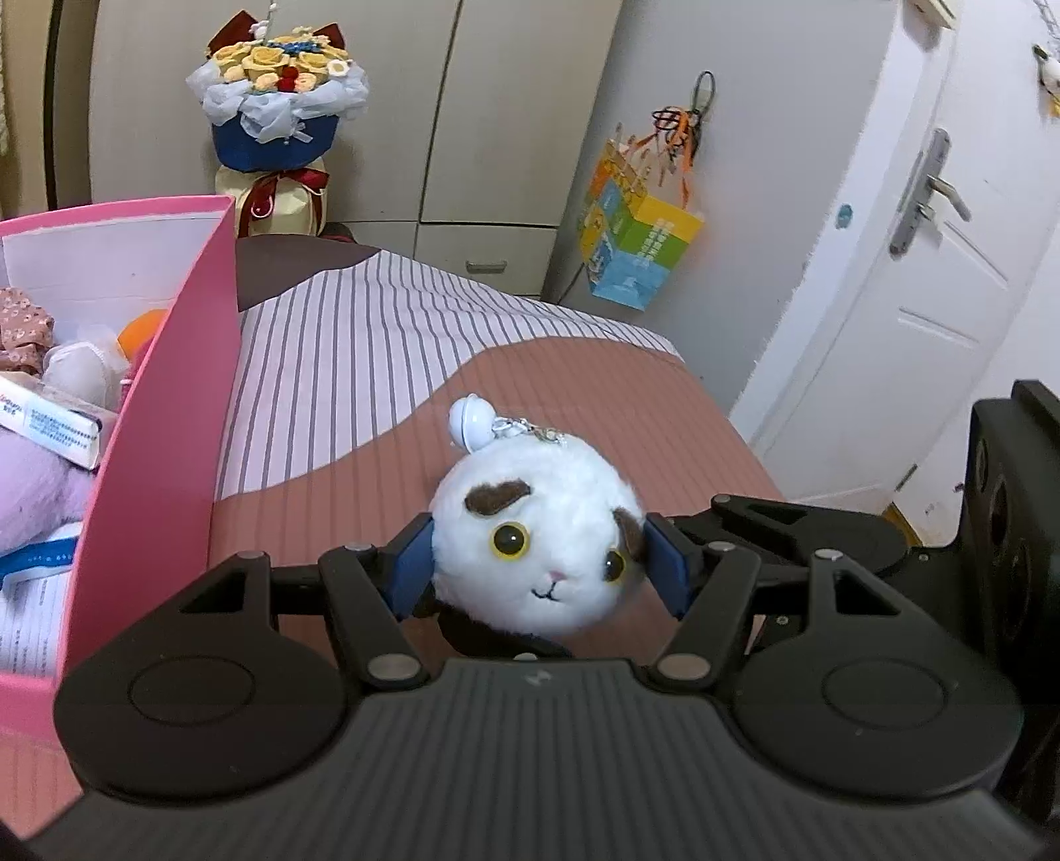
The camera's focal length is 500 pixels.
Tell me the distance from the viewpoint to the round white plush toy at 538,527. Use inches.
Maybe 5.3 in.
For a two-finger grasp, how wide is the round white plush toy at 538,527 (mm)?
I'd estimate 64 mm.
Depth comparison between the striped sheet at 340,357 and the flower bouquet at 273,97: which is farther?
The flower bouquet is the more distant one.
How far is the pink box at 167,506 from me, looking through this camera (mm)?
134 mm from the camera.
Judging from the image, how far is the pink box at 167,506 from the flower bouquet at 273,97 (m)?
I'd say 0.583 m.
